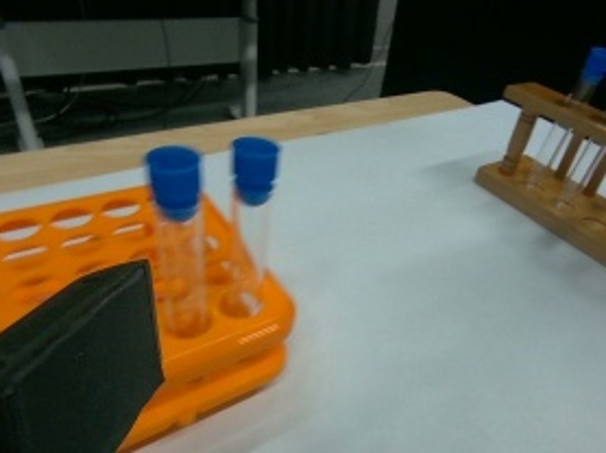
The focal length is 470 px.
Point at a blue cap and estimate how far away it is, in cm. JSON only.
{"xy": [173, 160], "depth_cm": 13.8}
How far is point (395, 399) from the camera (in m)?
0.226
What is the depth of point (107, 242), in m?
0.215
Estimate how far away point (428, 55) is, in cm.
139.1
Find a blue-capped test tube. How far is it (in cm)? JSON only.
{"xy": [256, 151], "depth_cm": 15.4}
